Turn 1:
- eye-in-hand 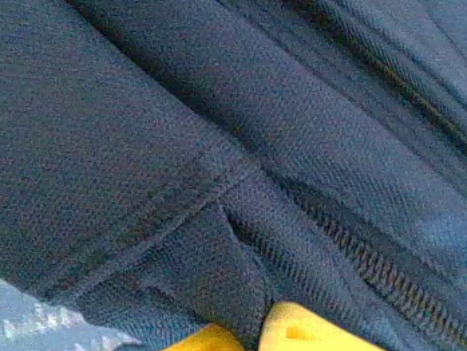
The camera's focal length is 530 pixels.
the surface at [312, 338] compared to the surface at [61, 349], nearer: The surface at [312, 338]
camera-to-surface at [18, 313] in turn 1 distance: 31.5 centimetres
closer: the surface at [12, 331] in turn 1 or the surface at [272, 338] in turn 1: The surface at [272, 338] in turn 1
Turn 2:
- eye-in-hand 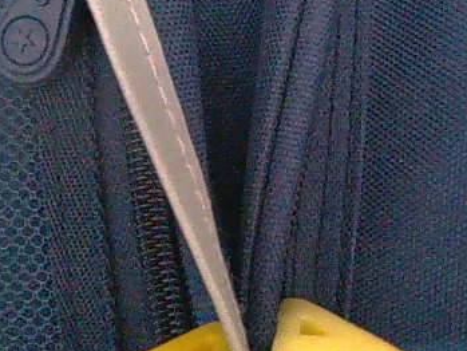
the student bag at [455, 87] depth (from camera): 11.3 centimetres
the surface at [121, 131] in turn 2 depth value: 10.1 centimetres
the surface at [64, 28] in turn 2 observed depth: 9.9 centimetres
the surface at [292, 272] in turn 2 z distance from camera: 10.0 centimetres
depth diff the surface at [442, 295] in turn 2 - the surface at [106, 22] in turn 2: 5.0 centimetres
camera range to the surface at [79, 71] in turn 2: 10.2 centimetres
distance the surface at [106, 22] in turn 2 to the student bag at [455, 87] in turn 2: 8.0 centimetres
